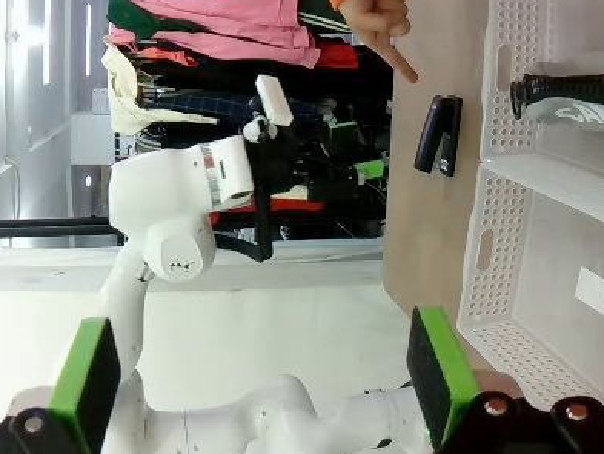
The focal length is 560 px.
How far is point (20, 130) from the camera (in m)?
4.26
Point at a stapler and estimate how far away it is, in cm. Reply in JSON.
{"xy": [438, 136], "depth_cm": 77.9}
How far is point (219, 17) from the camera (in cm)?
181.8
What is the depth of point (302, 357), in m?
2.08
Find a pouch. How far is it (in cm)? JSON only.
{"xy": [600, 88], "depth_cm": 38.9}
